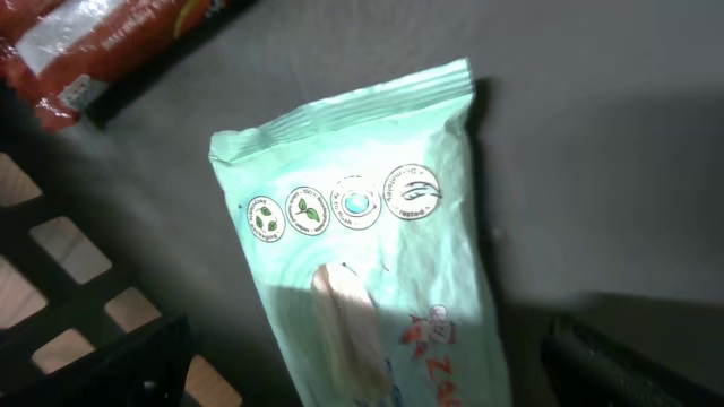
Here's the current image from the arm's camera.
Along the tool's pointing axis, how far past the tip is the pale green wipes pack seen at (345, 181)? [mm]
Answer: 19 millimeters
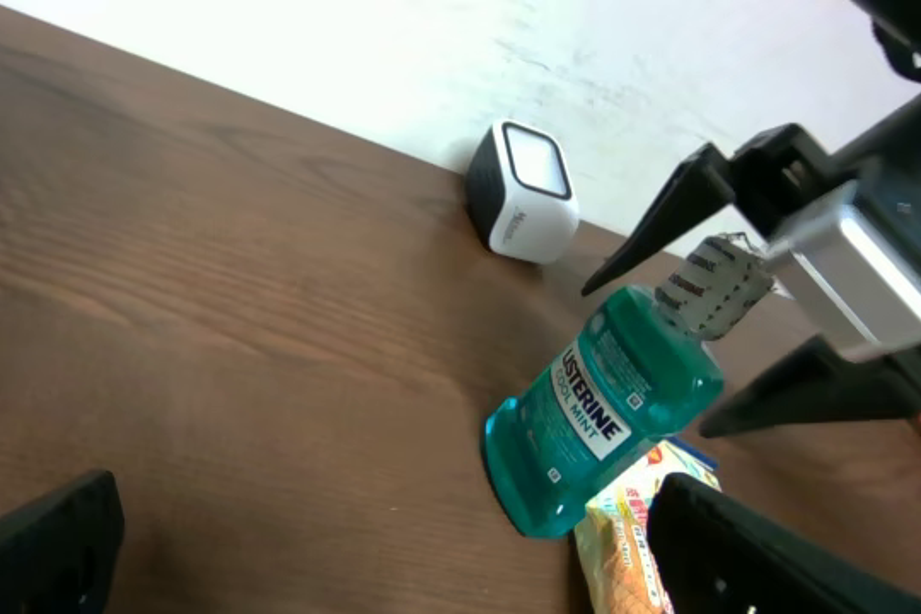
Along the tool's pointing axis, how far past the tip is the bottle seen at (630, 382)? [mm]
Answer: 133 millimeters
